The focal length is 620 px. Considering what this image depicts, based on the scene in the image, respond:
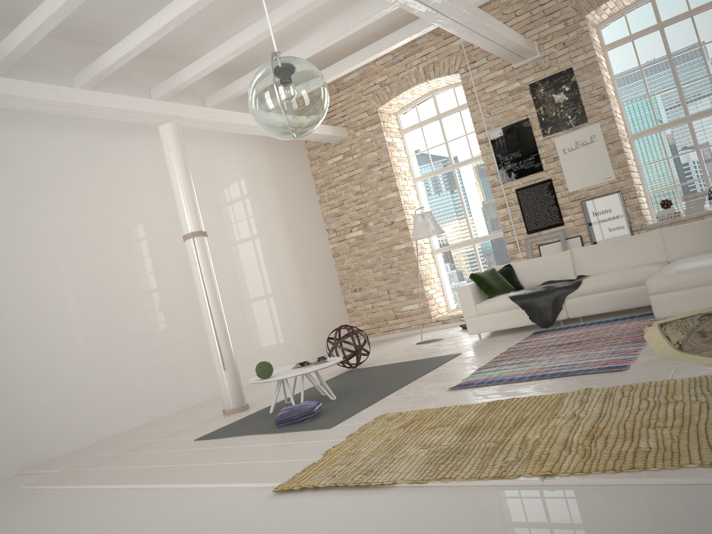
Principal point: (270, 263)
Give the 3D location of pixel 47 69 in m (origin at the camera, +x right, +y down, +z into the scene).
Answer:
(-2.64, -2.30, 7.35)

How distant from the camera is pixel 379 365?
7312mm

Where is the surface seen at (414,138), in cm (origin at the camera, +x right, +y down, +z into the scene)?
(247, -214, 1061)

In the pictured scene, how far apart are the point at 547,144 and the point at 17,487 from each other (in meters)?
7.78

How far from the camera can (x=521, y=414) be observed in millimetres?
3584

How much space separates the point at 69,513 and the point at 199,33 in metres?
6.45

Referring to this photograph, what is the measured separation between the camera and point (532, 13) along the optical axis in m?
8.63

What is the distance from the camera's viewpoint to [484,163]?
923cm

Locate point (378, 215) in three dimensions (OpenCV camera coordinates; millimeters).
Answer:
(1812, -804, 10399)

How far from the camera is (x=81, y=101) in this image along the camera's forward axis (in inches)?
255

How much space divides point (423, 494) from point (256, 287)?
21.7ft

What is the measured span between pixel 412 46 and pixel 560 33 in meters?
2.19

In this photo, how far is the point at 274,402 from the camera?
18.8ft

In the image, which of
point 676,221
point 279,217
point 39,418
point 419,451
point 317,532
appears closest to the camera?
point 317,532

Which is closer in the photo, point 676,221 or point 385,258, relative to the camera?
point 676,221

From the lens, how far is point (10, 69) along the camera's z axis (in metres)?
6.97

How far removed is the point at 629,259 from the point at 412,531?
5.84 metres

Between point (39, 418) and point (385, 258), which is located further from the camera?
point (385, 258)

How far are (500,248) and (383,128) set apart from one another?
8.89 feet

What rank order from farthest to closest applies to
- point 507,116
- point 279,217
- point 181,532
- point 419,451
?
point 279,217, point 507,116, point 419,451, point 181,532

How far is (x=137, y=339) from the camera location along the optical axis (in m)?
7.42

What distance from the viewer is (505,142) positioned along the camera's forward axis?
29.5 feet
